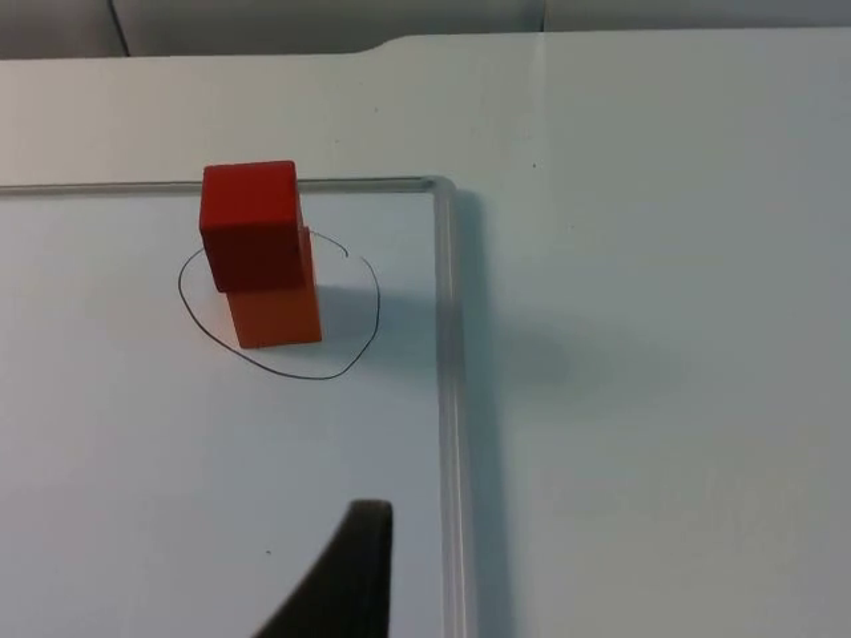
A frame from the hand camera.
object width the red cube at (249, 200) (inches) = 1.9
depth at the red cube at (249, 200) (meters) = 0.417
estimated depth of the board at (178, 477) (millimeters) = 429
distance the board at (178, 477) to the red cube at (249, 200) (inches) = 5.9
